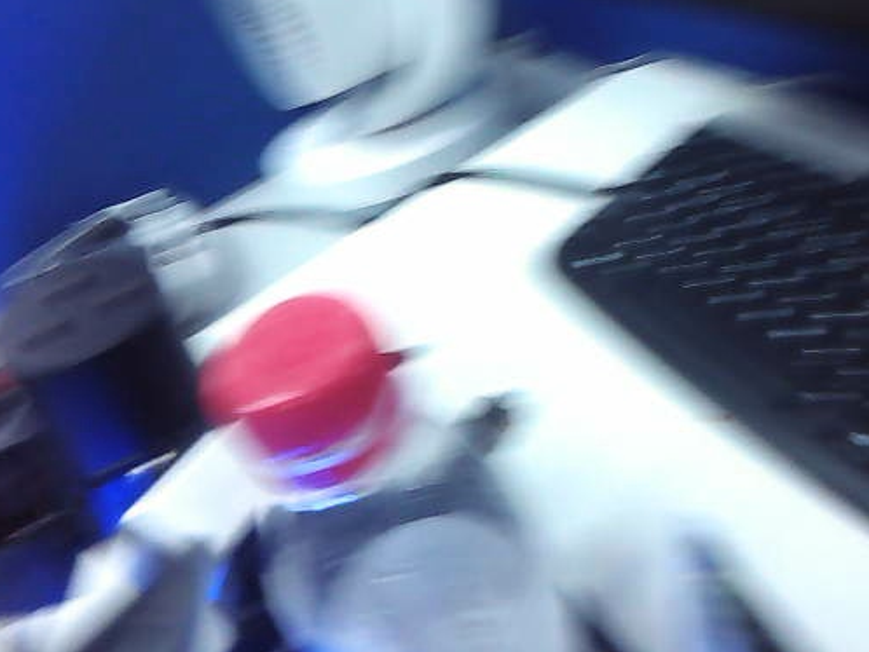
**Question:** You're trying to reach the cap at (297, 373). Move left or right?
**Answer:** left

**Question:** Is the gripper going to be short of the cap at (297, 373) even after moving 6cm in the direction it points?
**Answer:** No

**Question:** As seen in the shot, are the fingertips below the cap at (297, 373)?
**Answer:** Yes

